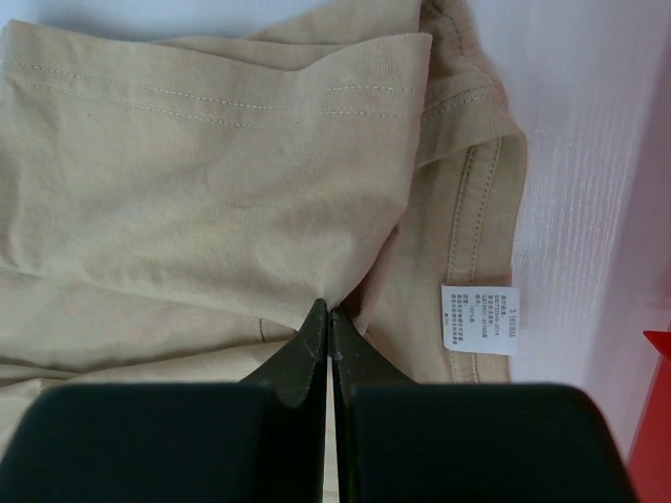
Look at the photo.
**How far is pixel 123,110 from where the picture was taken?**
16.5 centimetres

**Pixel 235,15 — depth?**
15.1 centimetres

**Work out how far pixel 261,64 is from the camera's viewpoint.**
15.2 centimetres

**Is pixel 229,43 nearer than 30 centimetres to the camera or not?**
yep

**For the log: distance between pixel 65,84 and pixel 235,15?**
7.6 centimetres

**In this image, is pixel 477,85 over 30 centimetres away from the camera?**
nope

